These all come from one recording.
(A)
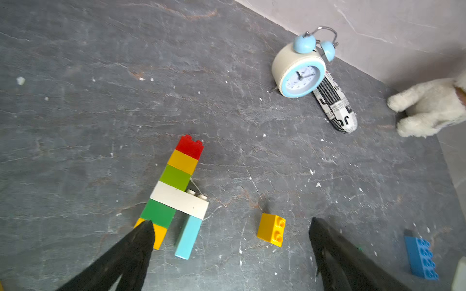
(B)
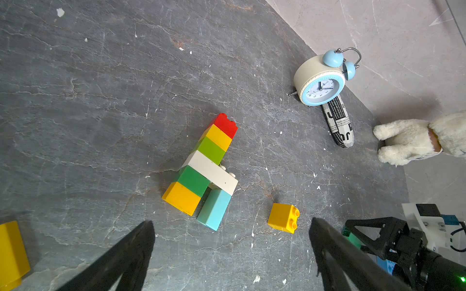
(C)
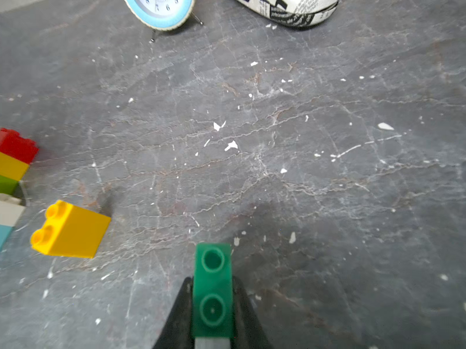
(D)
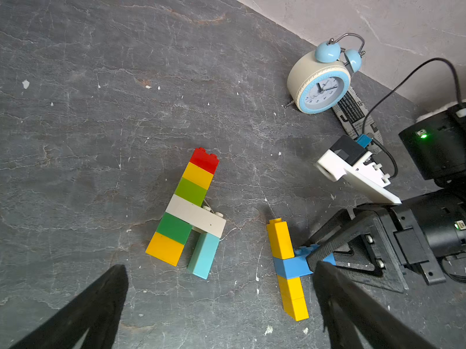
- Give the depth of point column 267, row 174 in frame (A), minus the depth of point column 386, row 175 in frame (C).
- 133 millimetres
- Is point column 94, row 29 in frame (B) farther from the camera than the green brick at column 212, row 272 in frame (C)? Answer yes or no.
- yes
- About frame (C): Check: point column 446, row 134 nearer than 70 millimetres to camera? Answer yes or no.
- no
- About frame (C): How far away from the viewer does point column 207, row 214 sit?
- about 146 millimetres
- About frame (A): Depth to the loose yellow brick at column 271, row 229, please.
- about 209 millimetres
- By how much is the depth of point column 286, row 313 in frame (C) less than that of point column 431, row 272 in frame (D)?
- 67 millimetres
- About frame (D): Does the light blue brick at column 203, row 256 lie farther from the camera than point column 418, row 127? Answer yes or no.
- no
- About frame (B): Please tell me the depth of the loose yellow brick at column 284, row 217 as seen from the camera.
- about 228 millimetres
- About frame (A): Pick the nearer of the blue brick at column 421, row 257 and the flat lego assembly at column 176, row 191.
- the flat lego assembly
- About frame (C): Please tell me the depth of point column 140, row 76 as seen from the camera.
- about 220 millimetres
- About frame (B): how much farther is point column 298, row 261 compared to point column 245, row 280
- about 49 millimetres
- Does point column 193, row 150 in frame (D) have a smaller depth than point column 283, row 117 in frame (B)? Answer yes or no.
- yes
